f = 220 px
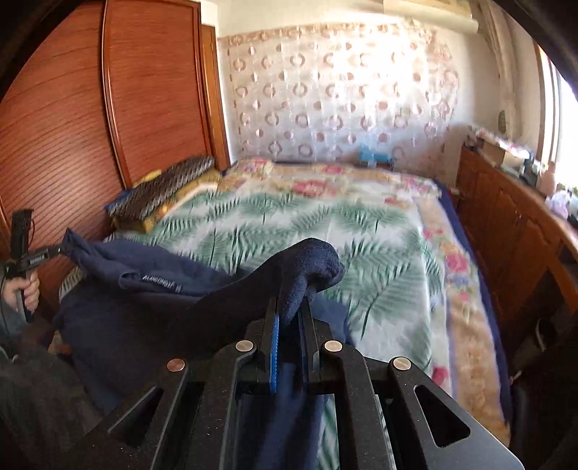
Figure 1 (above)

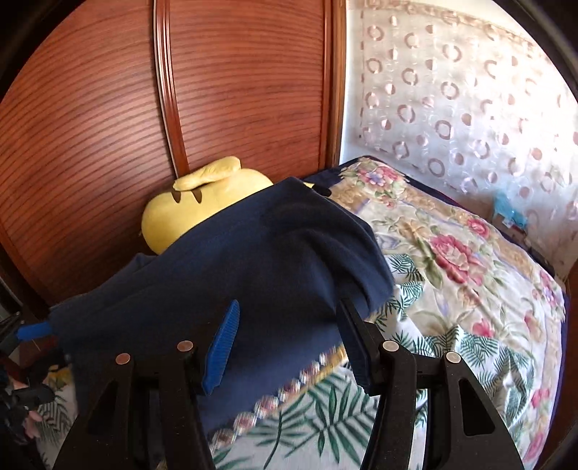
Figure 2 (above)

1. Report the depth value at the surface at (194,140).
0.60m.
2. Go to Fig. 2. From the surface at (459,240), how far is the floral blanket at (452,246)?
0.07m.
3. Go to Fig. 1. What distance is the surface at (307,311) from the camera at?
0.10m.
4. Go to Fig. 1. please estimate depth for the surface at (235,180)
1.30m.
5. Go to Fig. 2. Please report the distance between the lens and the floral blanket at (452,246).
0.62m.
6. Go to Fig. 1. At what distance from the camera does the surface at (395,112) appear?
1.52m.
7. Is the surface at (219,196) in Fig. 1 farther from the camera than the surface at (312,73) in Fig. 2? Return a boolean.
False
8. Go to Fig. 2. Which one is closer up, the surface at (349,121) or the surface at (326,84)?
The surface at (326,84).
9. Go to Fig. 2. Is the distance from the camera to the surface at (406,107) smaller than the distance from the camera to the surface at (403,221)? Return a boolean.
False
